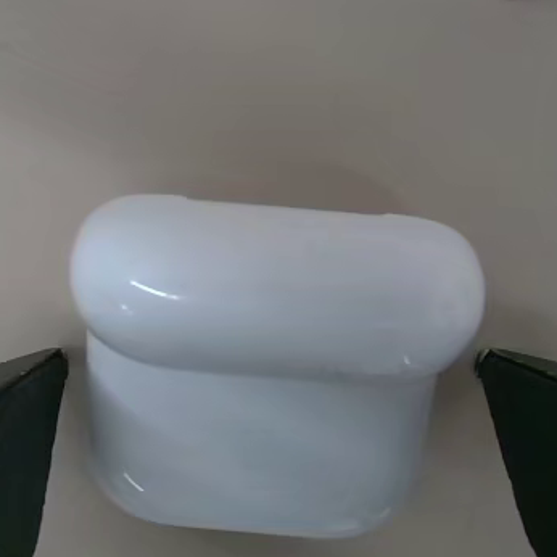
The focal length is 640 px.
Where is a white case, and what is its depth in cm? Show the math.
Position in the image: (276, 379)
Endpoints: (87, 353), (434, 383)
Size in the image = sqrt((434 - 87)**2 + (383 - 353)**2) = 348 px
Actual size ~ 4.8 cm
Distance = focal length * actual size / size in the image = 640 * 4.8 / 348 = 8.8 cm
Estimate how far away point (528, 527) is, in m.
0.084
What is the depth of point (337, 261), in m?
0.076
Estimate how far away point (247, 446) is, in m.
0.089
